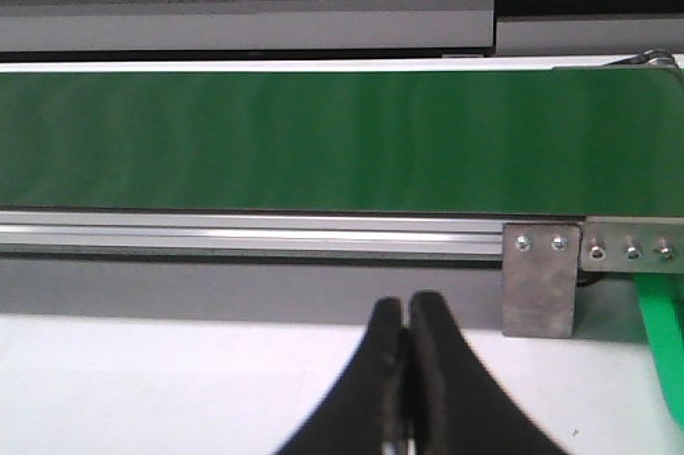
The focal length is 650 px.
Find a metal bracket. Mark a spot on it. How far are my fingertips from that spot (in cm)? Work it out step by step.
Where the fingertips would meet: at (420, 346), depth: about 11.7 cm
Metal bracket: at (541, 253), depth: about 29.3 cm
Forward = object depth - fingertip depth = 29.3 - 11.7 = 17.6 cm
Right of the fingertips: about 5.9 cm
Down from the fingertips: about 0.6 cm
Straight-line distance = sqrt(forward^2 + right^2 + down^2) = sqrt(17.6^2 + 5.9^2 + 0.6^2) = 18.6 cm
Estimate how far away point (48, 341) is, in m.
0.337
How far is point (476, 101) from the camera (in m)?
0.380
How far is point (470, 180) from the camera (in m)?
0.313
